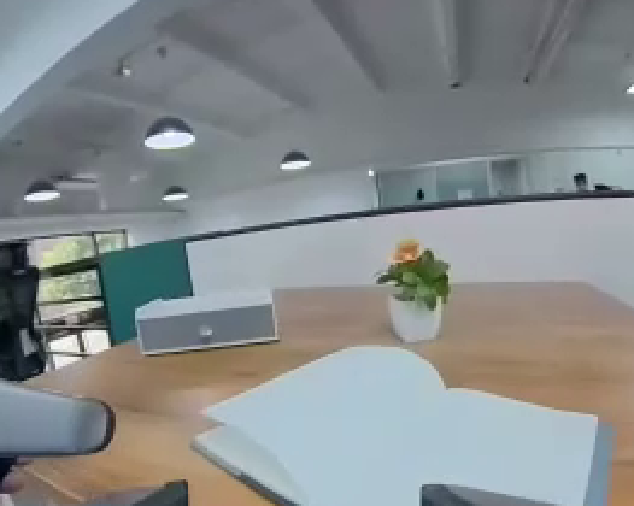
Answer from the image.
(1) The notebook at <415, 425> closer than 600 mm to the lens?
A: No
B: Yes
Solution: B: Yes
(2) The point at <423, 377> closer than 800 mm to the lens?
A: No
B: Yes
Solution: B: Yes
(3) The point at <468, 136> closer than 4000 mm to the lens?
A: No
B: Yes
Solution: A: No
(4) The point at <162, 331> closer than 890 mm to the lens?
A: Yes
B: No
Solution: A: Yes
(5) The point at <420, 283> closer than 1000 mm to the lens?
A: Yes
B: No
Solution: A: Yes
